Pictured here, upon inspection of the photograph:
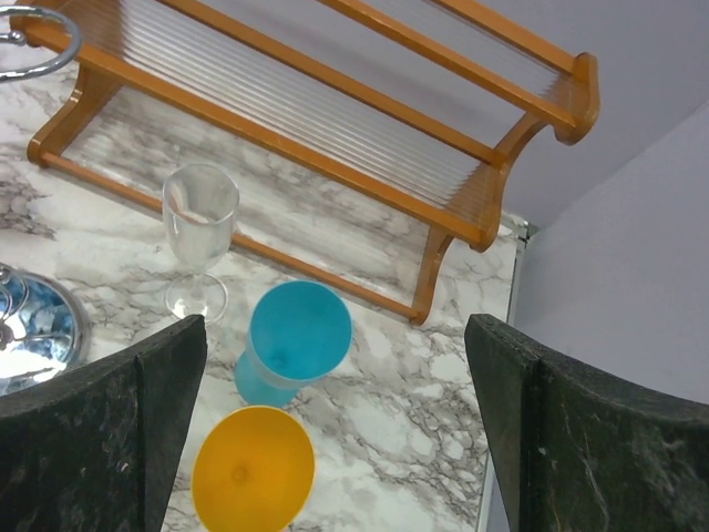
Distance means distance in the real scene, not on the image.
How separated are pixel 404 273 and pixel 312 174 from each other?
0.628 feet

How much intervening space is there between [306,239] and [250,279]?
93 mm

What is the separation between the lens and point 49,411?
2.83 inches

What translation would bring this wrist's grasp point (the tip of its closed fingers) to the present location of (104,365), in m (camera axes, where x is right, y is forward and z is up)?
(-0.050, -0.051, -0.004)

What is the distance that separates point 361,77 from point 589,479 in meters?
0.52

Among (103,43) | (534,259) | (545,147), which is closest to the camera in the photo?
(103,43)

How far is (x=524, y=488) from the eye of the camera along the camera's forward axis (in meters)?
0.10

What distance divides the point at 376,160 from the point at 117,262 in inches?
13.48

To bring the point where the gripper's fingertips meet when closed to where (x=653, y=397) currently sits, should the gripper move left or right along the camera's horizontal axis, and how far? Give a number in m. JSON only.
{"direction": "right", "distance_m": 0.060}

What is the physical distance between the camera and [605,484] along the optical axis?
0.229ft

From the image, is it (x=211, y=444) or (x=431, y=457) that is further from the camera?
(x=431, y=457)

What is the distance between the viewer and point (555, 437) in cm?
8.6

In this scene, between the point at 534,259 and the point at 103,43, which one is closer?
the point at 103,43

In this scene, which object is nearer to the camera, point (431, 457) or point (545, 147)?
point (431, 457)

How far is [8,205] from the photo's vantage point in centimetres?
46.7

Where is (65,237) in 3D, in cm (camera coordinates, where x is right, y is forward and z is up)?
(-31.8, 47.2, 3.3)

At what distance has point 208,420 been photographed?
17.40 inches

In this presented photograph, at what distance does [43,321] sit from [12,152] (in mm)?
222

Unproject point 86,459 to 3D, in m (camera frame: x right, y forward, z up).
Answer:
(-0.050, 0.081, -0.036)

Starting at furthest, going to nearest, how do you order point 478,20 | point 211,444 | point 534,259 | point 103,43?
point 534,259 > point 103,43 > point 478,20 > point 211,444

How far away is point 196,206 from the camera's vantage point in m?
0.33

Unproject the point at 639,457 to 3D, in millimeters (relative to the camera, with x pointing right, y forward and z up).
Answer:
(40, 61, -27)

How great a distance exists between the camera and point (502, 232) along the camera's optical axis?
0.70 meters

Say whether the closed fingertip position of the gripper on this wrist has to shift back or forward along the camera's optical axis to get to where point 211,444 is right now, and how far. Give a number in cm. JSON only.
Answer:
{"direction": "forward", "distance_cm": 15.3}

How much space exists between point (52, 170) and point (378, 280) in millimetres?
411

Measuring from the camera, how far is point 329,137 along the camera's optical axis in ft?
1.96

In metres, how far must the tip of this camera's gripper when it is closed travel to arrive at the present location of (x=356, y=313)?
0.40
